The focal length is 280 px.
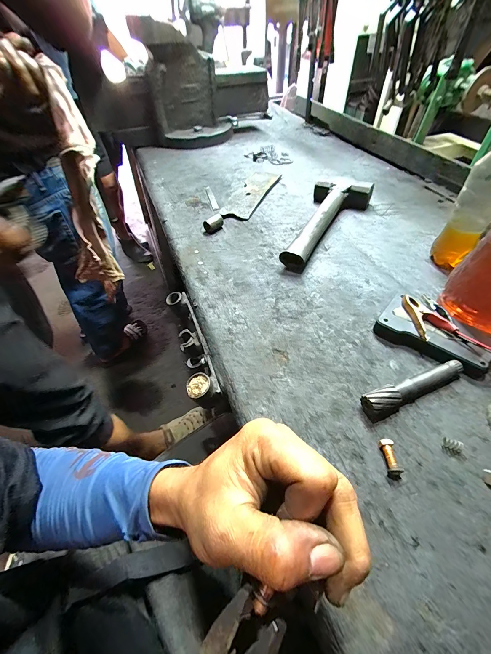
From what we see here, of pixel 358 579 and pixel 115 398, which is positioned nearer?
pixel 358 579

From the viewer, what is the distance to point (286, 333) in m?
0.36

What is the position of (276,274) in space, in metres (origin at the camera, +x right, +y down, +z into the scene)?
(0.050, -0.083, 0.446)

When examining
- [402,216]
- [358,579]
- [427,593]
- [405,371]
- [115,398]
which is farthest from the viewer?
[115,398]

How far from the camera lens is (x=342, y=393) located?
30.5cm

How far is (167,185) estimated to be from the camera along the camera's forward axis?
0.69 metres

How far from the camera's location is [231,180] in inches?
27.05

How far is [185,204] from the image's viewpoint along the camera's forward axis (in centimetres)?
63.5

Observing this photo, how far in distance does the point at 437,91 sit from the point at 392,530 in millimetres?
1152

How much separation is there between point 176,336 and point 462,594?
4.710 feet

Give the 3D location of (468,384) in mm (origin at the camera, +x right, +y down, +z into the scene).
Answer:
(239, 61, 302)

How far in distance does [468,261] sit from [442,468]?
0.23 metres

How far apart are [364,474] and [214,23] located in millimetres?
1348

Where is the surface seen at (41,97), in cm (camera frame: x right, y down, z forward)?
(-36.4, -40.8, 50.2)

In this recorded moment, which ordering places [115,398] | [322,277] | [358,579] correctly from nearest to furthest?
[358,579] < [322,277] < [115,398]

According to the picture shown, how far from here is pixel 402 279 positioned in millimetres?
425

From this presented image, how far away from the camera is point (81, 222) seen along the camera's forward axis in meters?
0.61

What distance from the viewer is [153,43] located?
2.072 feet

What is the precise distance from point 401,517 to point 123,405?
3.983 feet

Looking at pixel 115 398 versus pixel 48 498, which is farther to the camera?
pixel 115 398

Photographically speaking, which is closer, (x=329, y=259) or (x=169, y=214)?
(x=329, y=259)

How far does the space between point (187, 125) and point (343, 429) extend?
923mm

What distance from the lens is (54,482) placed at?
26.0 centimetres
